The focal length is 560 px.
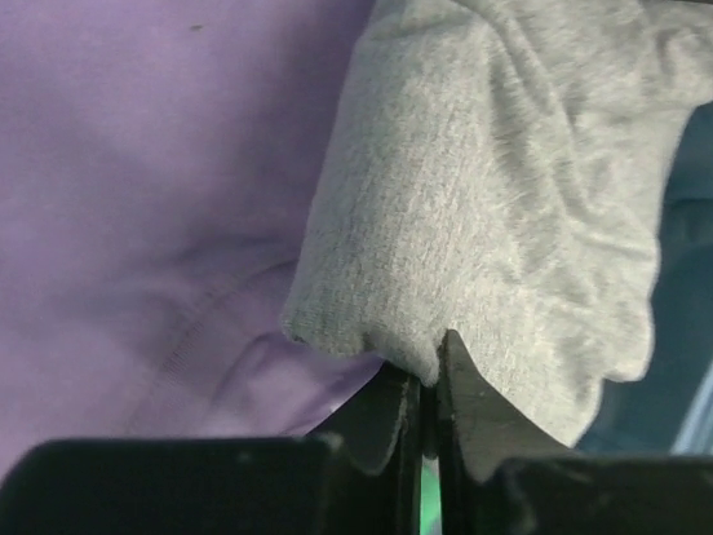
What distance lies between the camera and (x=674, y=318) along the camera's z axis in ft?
0.989

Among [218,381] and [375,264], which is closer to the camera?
[375,264]

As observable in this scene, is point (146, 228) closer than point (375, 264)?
No

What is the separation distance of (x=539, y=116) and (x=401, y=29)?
0.048 meters

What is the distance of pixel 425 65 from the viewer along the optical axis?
142mm

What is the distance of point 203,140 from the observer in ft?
0.565

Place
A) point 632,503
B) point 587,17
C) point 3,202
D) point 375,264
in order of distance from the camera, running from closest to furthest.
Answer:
1. point 632,503
2. point 375,264
3. point 3,202
4. point 587,17

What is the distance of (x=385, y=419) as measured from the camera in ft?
0.281

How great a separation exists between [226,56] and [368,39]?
4.7cm

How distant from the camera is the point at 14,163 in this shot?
151 millimetres

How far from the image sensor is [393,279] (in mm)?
124

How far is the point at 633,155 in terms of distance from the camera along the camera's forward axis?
196 millimetres

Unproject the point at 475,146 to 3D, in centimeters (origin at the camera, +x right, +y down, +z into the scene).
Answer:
(3.2, -3.2, 14.4)

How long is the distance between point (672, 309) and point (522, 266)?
0.639ft

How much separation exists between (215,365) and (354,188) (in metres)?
0.076

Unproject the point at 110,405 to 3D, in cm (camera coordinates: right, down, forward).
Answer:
(-6.5, 3.7, 15.9)

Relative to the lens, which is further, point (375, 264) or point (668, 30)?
point (668, 30)

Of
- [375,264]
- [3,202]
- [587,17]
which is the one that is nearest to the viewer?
[375,264]

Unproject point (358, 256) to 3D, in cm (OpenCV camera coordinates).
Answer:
(0.1, -0.2, 12.6)

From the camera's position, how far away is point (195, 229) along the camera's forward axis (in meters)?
0.173

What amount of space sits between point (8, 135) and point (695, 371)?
286mm

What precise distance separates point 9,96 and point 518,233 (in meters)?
0.140

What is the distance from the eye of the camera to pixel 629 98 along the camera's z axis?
0.185 m
